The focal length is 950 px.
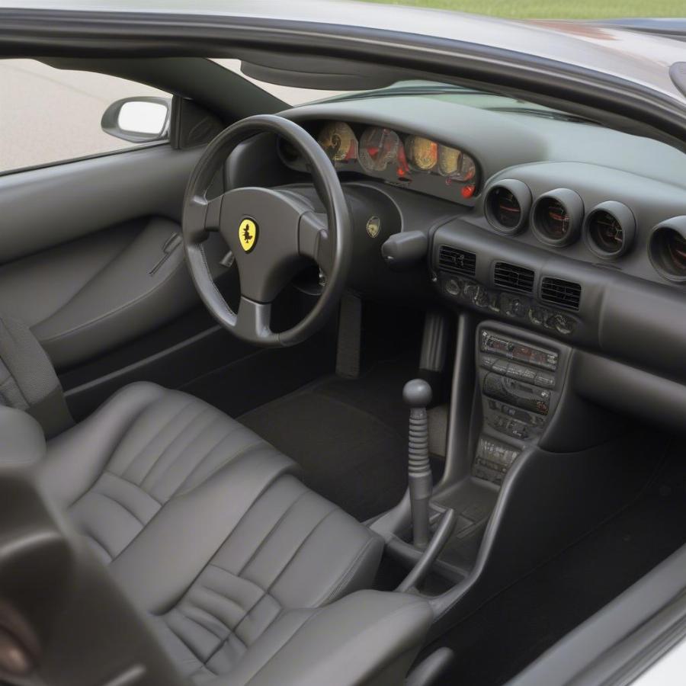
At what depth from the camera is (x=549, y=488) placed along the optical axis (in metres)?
2.33

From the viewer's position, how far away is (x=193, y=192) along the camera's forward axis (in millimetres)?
2139

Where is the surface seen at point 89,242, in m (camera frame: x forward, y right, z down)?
(2.64, -0.70, -0.28)

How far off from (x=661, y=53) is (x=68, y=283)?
5.90ft

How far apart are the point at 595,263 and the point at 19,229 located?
144cm

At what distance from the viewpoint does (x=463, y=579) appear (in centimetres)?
219

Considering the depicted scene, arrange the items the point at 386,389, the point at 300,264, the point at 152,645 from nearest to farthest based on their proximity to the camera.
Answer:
the point at 152,645
the point at 300,264
the point at 386,389

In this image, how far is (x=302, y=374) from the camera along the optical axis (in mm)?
3172

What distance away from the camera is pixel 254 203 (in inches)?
80.0

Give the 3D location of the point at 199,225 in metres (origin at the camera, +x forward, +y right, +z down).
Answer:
(2.15, -0.33, -0.27)

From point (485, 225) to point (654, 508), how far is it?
97 centimetres

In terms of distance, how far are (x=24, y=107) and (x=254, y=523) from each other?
71.2 inches

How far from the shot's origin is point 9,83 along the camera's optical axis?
2.75 meters

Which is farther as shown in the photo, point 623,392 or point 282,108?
point 282,108

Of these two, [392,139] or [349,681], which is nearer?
[349,681]

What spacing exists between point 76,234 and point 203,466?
3.02 feet

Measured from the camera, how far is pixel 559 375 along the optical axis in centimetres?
222

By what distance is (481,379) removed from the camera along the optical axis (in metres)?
2.40

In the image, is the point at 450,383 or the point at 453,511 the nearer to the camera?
the point at 453,511

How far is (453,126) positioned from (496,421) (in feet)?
2.44

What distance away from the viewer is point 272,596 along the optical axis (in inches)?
67.4

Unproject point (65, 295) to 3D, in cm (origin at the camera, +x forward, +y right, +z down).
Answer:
(261, -76, -13)

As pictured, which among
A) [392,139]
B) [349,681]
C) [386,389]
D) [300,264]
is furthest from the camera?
[386,389]
